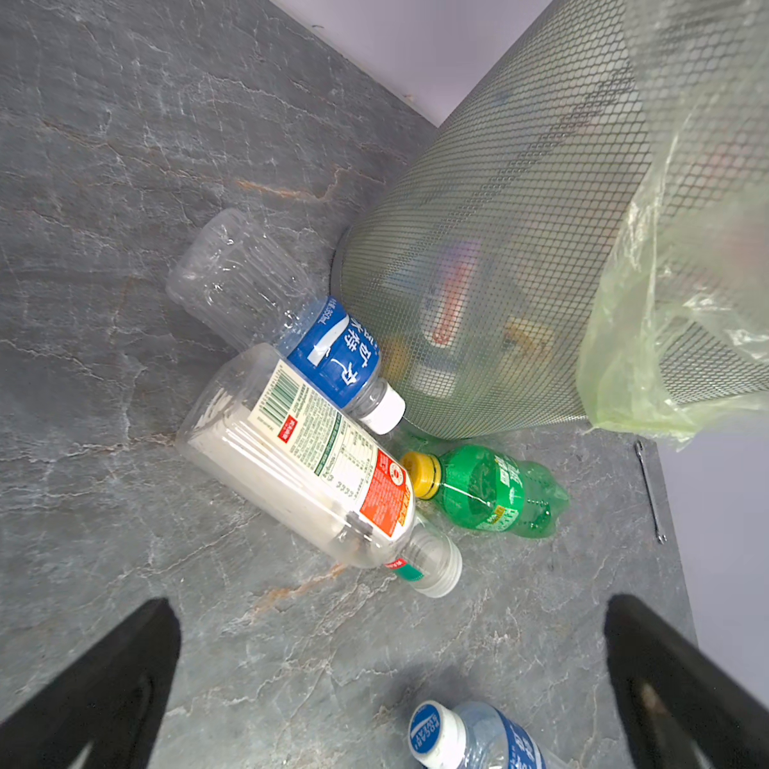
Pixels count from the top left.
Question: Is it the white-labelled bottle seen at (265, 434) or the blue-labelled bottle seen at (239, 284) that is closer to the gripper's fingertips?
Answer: The white-labelled bottle

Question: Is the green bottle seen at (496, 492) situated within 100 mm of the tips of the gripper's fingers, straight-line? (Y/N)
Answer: N

